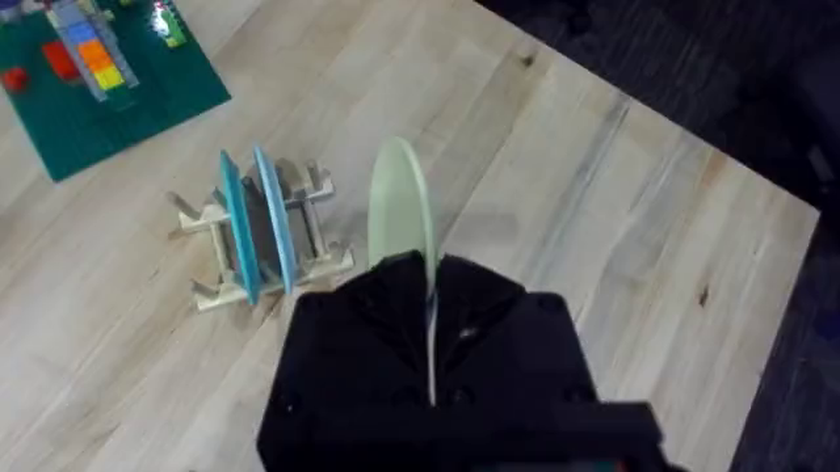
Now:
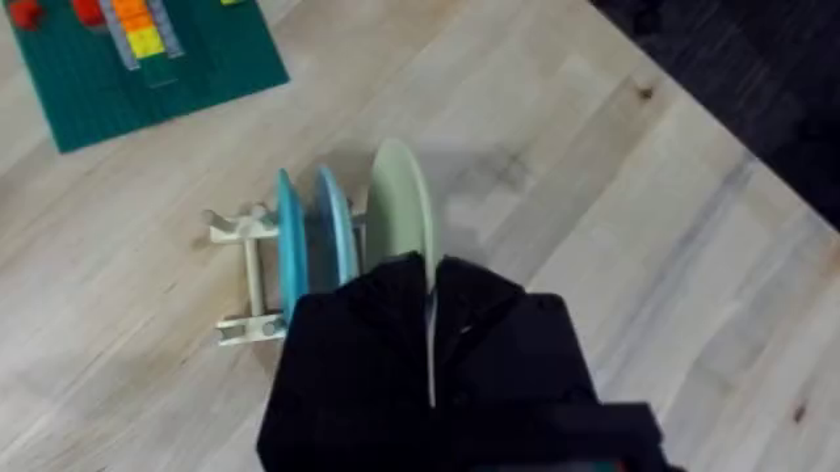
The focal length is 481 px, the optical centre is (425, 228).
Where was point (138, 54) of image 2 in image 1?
[104, 88]
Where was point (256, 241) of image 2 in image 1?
[220, 225]
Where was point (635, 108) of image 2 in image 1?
[520, 73]
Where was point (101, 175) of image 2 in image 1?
[88, 193]
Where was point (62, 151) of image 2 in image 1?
[55, 180]
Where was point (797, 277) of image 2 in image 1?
[682, 187]
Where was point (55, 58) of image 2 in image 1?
[41, 110]
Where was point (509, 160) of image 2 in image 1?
[421, 131]
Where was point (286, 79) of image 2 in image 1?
[229, 97]
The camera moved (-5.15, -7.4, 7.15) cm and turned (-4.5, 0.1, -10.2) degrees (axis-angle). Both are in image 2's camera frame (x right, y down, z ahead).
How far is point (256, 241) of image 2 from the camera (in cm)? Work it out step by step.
In image 1: (220, 225)
Lens distortion: small
With the camera's turn undone = (220, 225) rotated by (4.5, -0.1, 10.2) degrees = (225, 151)
Shift in y = 151 − 241 = -90 px
Pixels from centre = 151 − 228 = -77 px
Depth = (focal length × move down − pixels from centre × move ahead) ÷ shift = (481 × (-7.4) − (-77) × 7.15) ÷ (-90) = (-3559.4 − (-550.55)) ÷ (-90) = -3008.85 ÷ (-90) = 33.4 cm
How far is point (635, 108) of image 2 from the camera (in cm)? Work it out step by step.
In image 1: (520, 73)
Lens distortion: small
With the camera's turn undone = (520, 73) rotated by (4.5, -0.1, 10.2) degrees = (552, 50)
Shift in x = 552 − 635 = -83 px
Pixels from centre = 552 − 425 = 127 px
Depth = (focal length × move right − pixels from centre × move ahead) ÷ shift = (481 × (-5.15) − 127 × 7.15) ÷ (-83) = (-2477.15 − 908.05) ÷ (-83) = -3385.2 ÷ (-83) = 40.8 cm
